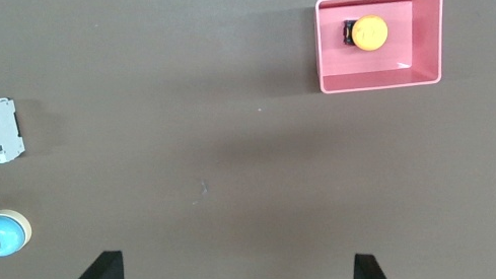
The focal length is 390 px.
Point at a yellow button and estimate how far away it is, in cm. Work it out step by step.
Position in the image: (369, 32)
Edge pixels: (351, 33), (387, 33)
Apparent span = 387 - 351 = 36 px
True span ~ 4.1 cm
Distance from the camera = focal length * true span / apparent span = 390 * 4.1 / 36 = 44.4 cm
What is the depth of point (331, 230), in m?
0.592
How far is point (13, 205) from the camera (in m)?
0.565
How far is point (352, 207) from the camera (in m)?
0.583
